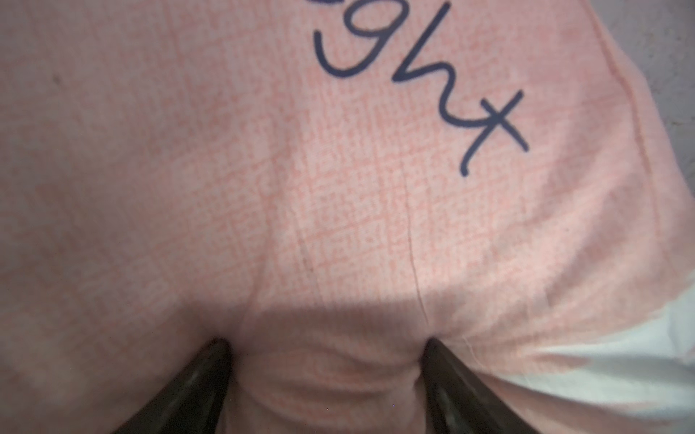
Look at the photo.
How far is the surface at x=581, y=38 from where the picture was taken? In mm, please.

74

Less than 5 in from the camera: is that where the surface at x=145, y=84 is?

yep

